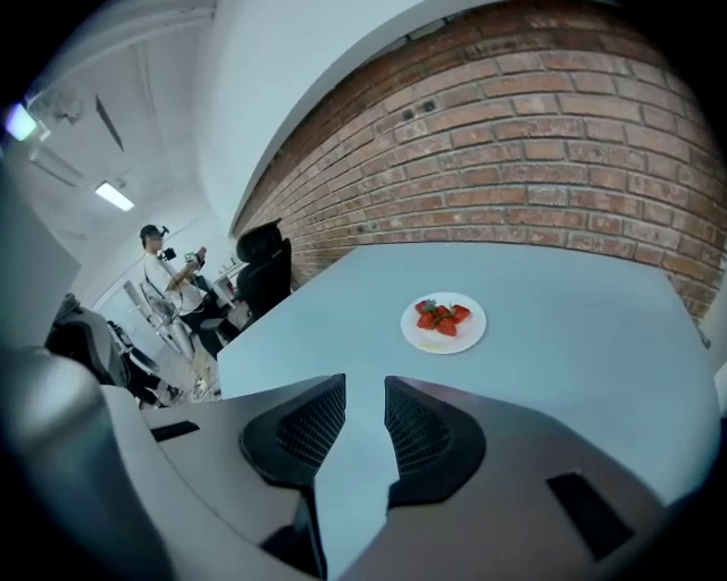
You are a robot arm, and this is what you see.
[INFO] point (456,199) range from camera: 457 mm
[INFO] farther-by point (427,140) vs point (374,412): 192 mm
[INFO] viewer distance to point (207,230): 2435 mm
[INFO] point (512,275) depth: 312 mm
